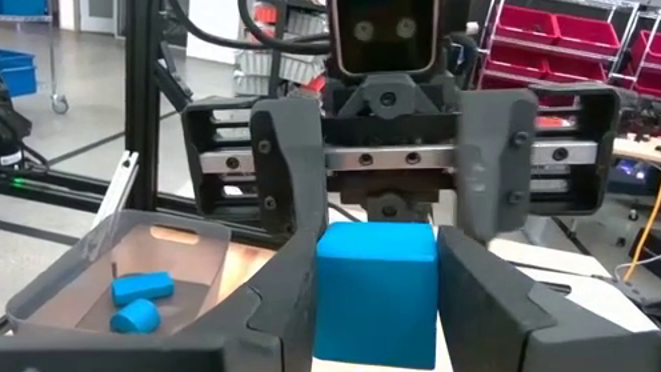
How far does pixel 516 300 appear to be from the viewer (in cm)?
6.9

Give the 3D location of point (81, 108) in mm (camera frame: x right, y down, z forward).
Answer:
(-2106, -655, 3599)

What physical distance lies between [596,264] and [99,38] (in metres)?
5.925

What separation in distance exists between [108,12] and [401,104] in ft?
18.752

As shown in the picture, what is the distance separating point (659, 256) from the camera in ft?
8.099

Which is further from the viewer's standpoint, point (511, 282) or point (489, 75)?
point (489, 75)

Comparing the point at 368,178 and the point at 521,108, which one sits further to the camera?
the point at 368,178

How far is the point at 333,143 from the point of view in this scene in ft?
0.627

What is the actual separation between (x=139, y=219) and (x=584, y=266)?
686 mm

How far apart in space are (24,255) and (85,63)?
3838mm

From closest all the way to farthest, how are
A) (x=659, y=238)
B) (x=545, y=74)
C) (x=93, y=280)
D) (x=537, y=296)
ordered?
1. (x=537, y=296)
2. (x=93, y=280)
3. (x=659, y=238)
4. (x=545, y=74)

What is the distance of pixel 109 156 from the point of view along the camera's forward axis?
2842 mm

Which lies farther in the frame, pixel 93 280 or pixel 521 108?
pixel 93 280

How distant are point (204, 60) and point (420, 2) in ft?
16.523

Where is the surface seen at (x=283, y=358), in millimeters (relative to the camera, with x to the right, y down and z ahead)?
(-7, 26, 67)

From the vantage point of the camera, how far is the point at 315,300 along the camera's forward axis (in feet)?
0.324

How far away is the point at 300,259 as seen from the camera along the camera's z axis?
86 mm

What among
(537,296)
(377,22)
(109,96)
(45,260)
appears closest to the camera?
(537,296)

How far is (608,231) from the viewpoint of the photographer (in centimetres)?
295.8

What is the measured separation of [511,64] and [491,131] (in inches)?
150.65

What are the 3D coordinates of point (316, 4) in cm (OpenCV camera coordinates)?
(-7.7, -100.1, 234.7)

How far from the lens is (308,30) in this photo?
2466 mm

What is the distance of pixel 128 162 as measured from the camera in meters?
0.585
